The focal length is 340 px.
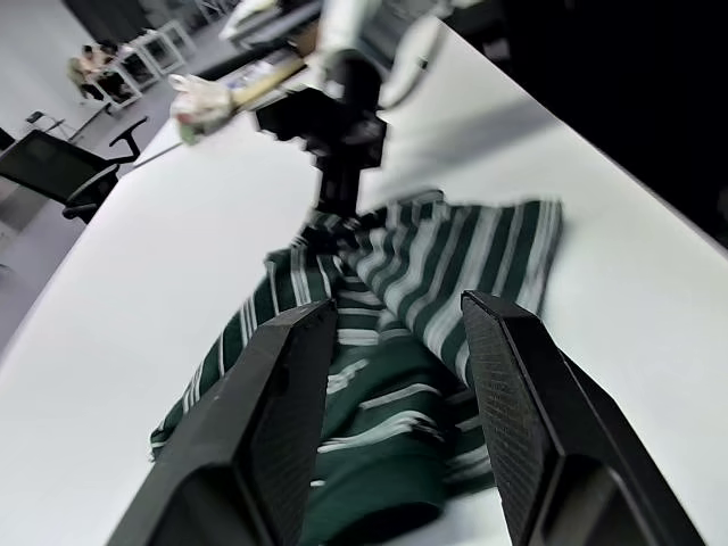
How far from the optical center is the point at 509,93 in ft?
1.288

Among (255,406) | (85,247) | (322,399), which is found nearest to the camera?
(255,406)

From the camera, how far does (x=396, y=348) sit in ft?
0.703

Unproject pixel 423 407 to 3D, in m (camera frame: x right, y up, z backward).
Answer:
(0.026, -0.062, -0.182)

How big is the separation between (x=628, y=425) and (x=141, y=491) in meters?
0.075

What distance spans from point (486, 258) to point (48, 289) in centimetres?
72.4

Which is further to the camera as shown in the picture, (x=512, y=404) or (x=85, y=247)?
(x=85, y=247)

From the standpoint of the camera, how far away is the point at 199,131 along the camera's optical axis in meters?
0.783

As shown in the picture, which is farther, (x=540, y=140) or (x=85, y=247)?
(x=85, y=247)

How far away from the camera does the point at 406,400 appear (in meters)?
0.188

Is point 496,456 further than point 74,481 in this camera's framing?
No

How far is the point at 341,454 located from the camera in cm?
18.3

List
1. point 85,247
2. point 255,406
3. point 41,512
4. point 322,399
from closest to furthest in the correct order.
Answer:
point 255,406 < point 322,399 < point 41,512 < point 85,247

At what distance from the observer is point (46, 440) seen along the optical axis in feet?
1.091

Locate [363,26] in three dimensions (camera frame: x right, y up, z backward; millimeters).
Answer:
(-10, 211, -277)

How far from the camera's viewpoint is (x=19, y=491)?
0.987 feet

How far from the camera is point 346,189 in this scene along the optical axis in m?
0.311

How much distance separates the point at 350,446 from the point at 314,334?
0.124 m

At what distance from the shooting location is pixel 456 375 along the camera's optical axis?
19.2 centimetres

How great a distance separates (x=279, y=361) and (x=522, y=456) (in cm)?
4.8

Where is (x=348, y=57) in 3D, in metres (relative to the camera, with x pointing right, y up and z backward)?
(-0.022, 0.191, -0.283)

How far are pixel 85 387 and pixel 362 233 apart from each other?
338mm
